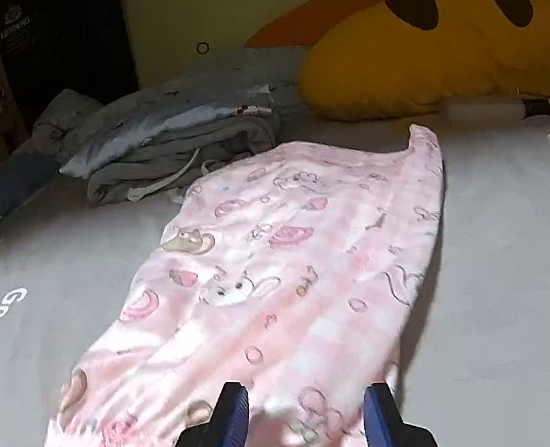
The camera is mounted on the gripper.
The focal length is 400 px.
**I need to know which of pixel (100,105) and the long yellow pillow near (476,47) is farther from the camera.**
pixel (100,105)

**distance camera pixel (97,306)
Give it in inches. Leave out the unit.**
11.3

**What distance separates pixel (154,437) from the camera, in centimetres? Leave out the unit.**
13.0

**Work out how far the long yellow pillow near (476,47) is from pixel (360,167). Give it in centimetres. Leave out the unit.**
35.8

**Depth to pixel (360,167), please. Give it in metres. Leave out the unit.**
0.379

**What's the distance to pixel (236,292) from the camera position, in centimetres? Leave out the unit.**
21.9

